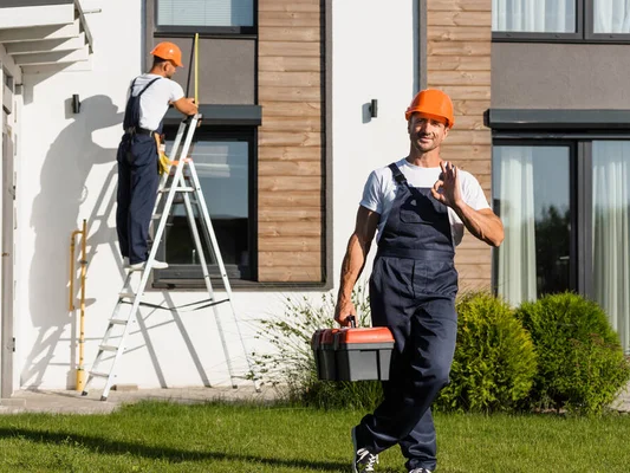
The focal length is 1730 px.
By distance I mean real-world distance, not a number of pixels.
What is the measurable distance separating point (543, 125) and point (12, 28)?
525cm

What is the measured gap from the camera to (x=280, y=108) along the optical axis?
15.3 metres

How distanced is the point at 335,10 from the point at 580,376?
4.74m

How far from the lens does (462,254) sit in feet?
50.8

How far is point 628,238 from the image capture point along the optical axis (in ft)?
53.5

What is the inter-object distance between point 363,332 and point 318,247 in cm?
733

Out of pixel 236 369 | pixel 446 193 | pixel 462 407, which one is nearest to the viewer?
pixel 446 193

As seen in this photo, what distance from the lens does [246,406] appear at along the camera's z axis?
12.6 meters

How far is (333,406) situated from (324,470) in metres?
3.43

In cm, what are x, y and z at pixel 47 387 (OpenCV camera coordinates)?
(-231, 130, 1493)

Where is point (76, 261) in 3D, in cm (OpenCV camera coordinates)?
(-207, 22, 1502)

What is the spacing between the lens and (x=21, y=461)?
903cm

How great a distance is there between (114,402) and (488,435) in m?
3.54

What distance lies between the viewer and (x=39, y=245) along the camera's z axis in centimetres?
1496

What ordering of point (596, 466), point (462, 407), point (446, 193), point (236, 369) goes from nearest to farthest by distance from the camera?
point (446, 193)
point (596, 466)
point (462, 407)
point (236, 369)

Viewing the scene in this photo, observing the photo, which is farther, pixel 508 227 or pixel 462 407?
pixel 508 227

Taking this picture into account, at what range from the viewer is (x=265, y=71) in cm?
1527

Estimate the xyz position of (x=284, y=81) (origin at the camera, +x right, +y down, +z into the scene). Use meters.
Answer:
(-0.27, -1.38, 15.31)

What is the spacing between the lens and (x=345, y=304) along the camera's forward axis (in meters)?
8.34

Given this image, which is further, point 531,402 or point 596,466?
point 531,402

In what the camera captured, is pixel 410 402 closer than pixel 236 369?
Yes

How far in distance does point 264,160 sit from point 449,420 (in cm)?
437

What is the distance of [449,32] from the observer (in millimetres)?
15492
